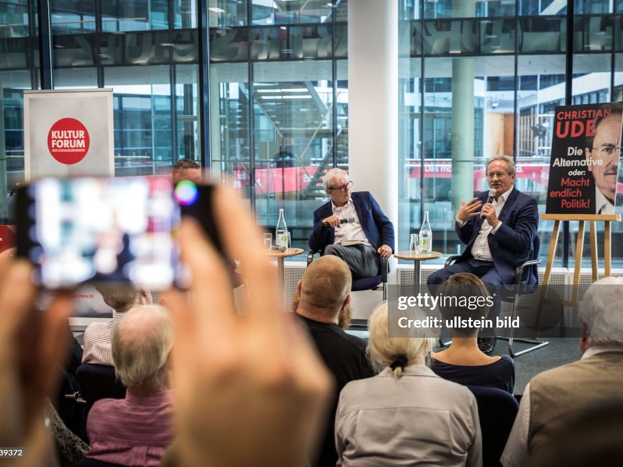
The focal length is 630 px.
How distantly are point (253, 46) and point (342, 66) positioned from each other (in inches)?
60.1

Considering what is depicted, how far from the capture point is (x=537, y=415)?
1.70 m

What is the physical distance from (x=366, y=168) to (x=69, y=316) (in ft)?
17.9

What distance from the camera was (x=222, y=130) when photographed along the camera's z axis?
10.5 m

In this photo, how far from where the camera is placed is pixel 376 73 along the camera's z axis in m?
5.62

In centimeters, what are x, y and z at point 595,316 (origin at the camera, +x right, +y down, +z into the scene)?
(89, 26, 197)

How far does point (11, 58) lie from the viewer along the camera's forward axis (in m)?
10.1

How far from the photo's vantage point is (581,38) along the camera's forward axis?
908 centimetres

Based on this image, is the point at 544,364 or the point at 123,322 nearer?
the point at 123,322

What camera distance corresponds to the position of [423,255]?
5001 millimetres

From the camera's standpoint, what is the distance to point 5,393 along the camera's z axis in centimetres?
29

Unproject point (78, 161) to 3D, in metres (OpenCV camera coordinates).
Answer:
(-1.97, -0.61, 5.38)

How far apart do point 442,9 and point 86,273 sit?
948 cm

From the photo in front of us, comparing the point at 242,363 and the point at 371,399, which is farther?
the point at 371,399

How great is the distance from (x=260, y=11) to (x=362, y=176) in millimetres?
5075

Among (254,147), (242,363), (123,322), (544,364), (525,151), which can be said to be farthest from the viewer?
(254,147)

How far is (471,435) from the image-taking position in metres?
1.82

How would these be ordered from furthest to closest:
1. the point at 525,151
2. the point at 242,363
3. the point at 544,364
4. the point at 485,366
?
the point at 525,151
the point at 544,364
the point at 485,366
the point at 242,363

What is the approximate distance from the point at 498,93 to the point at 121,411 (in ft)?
27.7

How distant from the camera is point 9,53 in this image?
1005 cm

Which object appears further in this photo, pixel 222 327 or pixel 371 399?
pixel 371 399

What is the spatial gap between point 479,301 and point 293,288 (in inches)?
126

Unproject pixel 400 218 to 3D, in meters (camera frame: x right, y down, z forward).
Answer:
(1.31, -0.22, 9.27)
